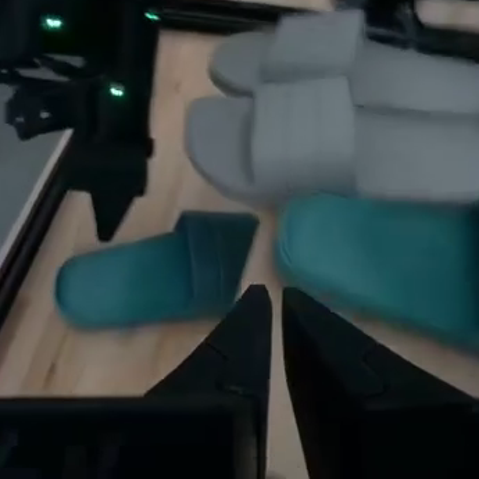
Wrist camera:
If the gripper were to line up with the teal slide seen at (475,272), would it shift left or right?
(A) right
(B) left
A
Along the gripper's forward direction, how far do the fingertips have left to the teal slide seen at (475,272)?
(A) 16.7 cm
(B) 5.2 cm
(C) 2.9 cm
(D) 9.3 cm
A
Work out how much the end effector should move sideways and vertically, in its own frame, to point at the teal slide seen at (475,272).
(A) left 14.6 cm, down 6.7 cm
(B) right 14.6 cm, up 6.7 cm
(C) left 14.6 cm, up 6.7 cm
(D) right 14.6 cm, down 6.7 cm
D
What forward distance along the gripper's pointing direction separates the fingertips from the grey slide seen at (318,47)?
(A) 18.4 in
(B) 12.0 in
B
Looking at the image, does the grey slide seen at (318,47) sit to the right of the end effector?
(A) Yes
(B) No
A
